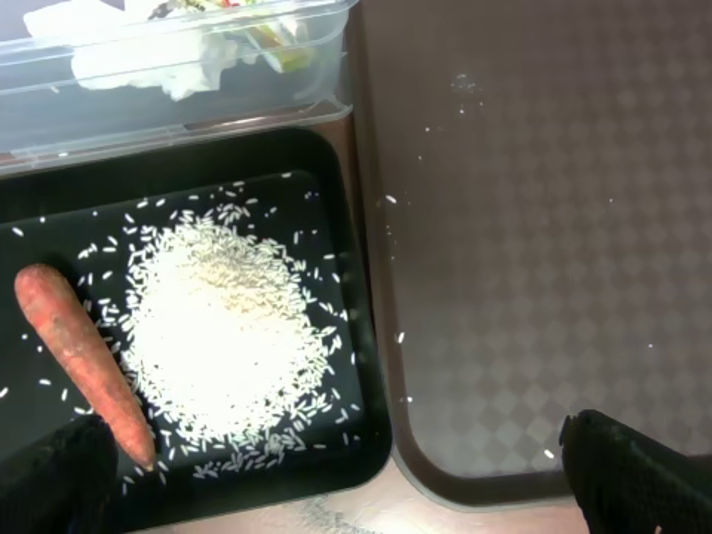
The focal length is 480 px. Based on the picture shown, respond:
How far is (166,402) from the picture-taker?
10.41 inches

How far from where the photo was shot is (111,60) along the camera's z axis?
0.695 feet

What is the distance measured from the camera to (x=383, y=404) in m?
0.264

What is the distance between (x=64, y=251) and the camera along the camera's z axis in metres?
0.276

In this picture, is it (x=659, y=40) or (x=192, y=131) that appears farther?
(x=659, y=40)

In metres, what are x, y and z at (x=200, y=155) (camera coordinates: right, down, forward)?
(-0.086, -0.062, 0.264)

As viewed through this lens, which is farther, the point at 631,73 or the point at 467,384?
the point at 631,73

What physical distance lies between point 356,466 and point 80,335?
160 millimetres

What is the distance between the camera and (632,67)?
318mm

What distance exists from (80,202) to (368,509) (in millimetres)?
240

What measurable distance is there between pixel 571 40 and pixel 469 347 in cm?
21.2

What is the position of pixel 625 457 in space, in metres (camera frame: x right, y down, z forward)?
(0.043, 0.031, 0.079)

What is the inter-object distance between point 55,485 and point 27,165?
0.905ft

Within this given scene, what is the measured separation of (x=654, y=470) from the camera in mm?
72

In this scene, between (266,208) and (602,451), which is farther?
(266,208)

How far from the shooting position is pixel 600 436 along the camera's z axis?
0.087 metres

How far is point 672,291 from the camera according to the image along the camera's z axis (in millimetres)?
292
